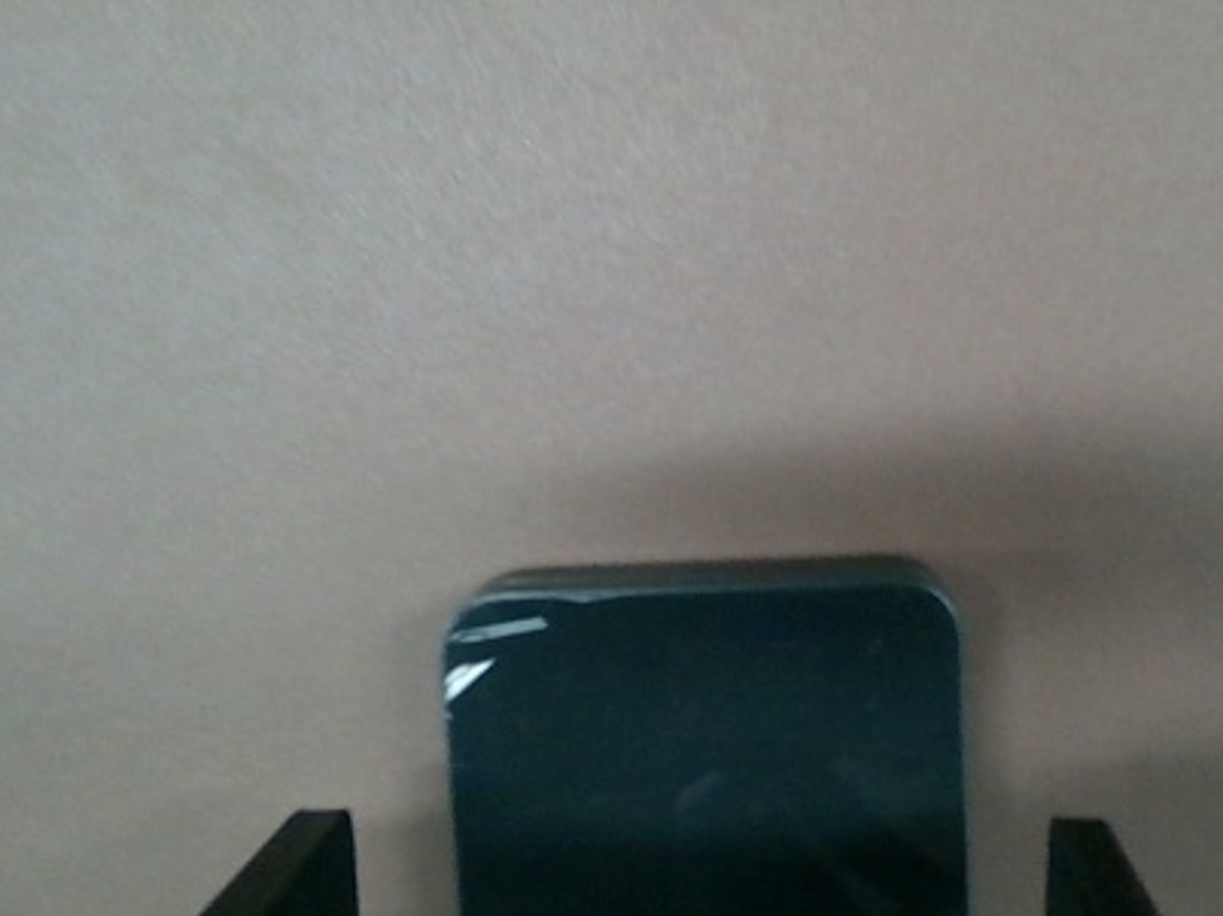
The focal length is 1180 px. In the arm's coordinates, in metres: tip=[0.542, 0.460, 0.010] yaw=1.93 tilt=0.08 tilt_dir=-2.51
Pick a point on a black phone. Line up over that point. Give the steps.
Black phone: pixel (710, 856)
Where the gripper would land: (713, 841)
Offset right in the image ≈ 0.000 m
Offset up in the image ≈ -0.002 m
Image right, in the arm's axes = (cos(yaw), sin(yaw)) = (cos(1.93), sin(1.93)) = (-0.352, 0.936)
Image up, in the arm's axes = (-sin(yaw), cos(yaw)) = (-0.936, -0.352)
Move = offset right × image right + offset up × image up = 0.000 × (-0.352, 0.936) + (-0.002) × (-0.936, -0.352) = (0.002, 0.001) m
Goal = tip + move = (0.542, 0.460) + (0.002, 0.001) = (0.544, 0.461) m
Distance to move = √(0.002² + 0.001²) = 0.002 m
Lined up to begin with (within 0.02 m)? 0.002 < 0.02, so yes
